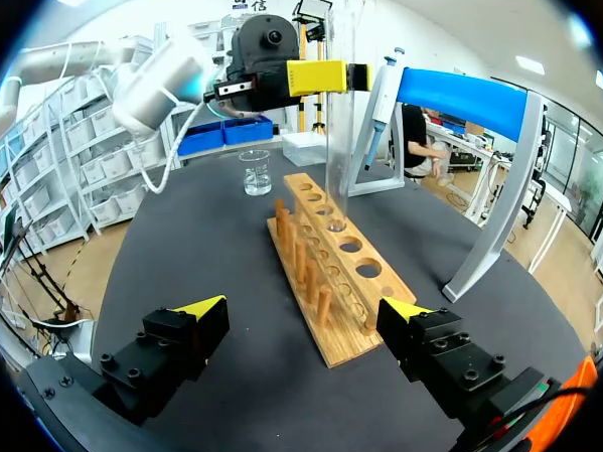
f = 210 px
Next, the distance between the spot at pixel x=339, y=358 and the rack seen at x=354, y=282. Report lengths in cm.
7.9 cm.
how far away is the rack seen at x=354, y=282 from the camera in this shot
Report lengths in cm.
15.3 cm.
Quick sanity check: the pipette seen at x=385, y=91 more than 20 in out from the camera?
Nope.
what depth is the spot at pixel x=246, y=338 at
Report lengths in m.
0.195 m.
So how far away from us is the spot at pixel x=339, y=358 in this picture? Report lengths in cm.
16.4 cm.
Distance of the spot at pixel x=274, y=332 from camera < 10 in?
Yep.
